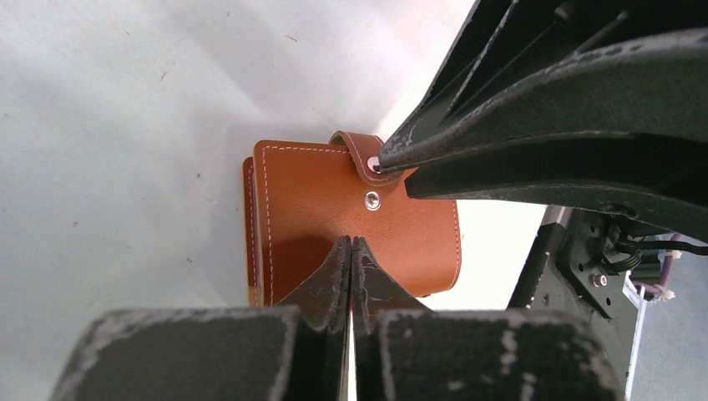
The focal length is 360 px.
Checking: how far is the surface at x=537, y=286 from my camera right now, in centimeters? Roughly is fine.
25
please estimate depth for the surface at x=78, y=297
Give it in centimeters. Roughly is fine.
13
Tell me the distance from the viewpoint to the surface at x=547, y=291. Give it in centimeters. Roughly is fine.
25
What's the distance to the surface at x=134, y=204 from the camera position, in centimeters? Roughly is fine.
14
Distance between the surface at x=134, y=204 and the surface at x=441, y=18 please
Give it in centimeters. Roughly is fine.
24
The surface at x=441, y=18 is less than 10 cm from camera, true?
No.
